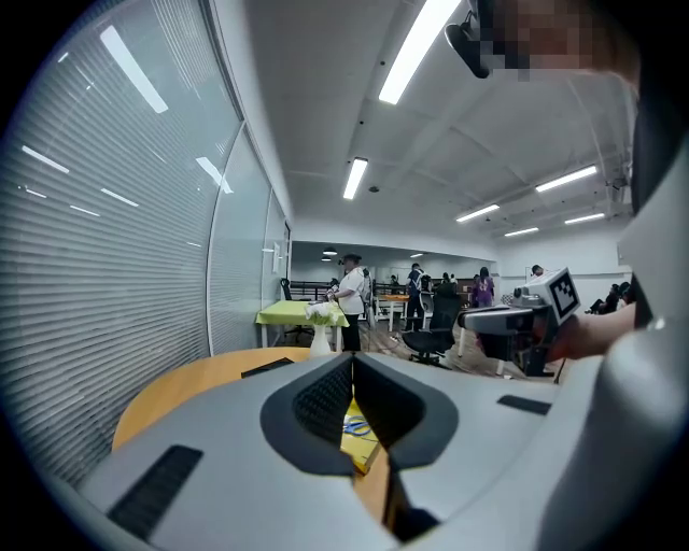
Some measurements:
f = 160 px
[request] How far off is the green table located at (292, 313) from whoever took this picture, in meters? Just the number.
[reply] 1.86
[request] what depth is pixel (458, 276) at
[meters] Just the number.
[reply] 6.24
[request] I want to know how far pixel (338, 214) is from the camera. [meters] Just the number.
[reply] 4.34
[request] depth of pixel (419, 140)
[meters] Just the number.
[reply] 2.38
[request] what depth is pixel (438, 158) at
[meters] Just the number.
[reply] 2.76
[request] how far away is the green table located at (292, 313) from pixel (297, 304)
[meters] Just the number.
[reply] 0.69
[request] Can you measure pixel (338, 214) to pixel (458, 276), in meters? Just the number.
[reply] 5.66
